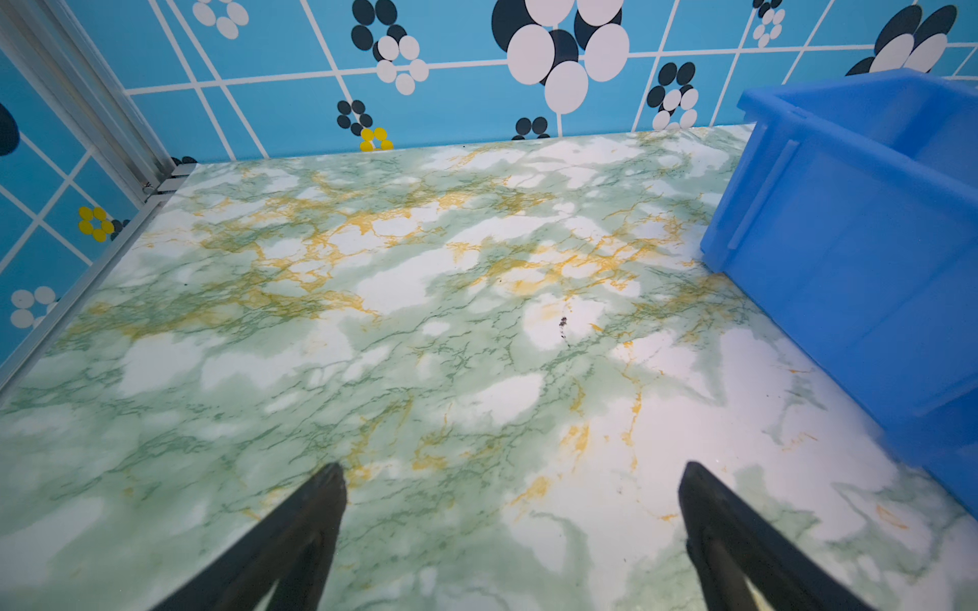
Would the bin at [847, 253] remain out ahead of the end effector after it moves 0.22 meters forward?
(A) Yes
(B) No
B
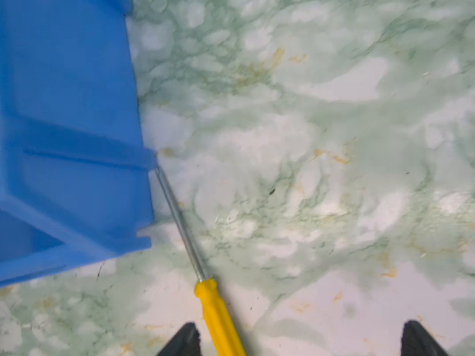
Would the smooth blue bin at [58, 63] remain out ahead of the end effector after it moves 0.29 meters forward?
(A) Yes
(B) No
B
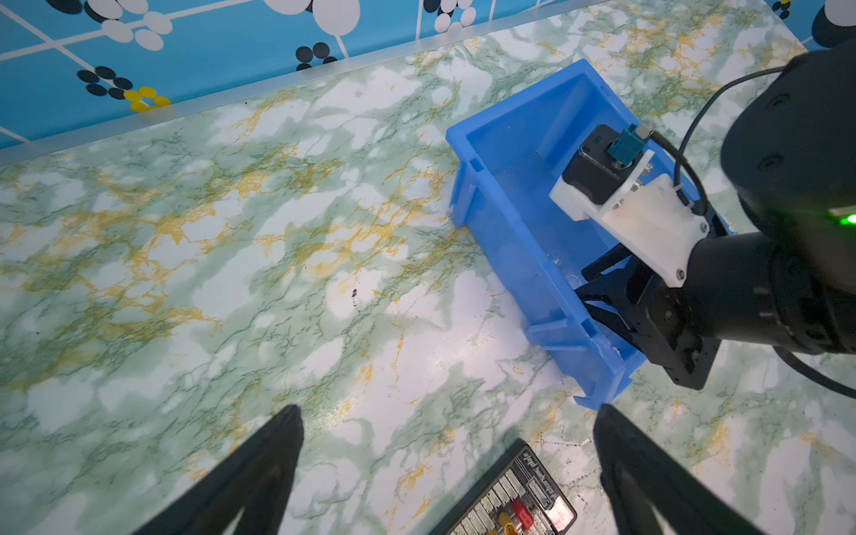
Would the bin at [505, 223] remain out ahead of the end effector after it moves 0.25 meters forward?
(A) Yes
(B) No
B
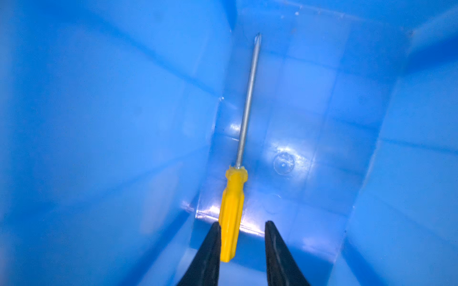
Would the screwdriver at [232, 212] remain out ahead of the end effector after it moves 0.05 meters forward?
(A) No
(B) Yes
A
